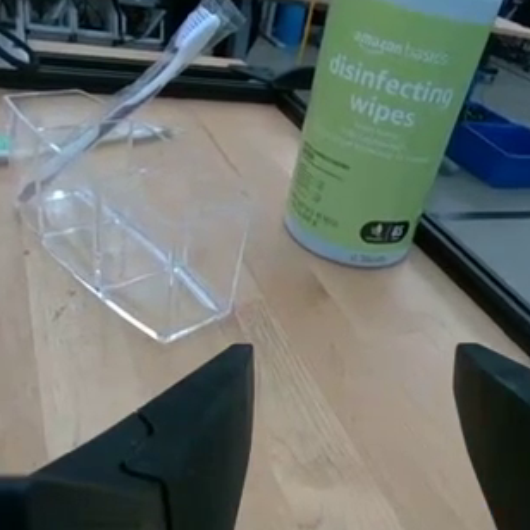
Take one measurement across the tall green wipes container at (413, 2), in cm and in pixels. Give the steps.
True span ≈ 9.7 cm
Edge pixels: (313, 85), (453, 121)
Apparent span = √((453 − 313)² + (121 − 85)²) = 145 px
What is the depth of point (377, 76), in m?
0.343
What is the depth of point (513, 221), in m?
2.765
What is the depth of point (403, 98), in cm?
34.6
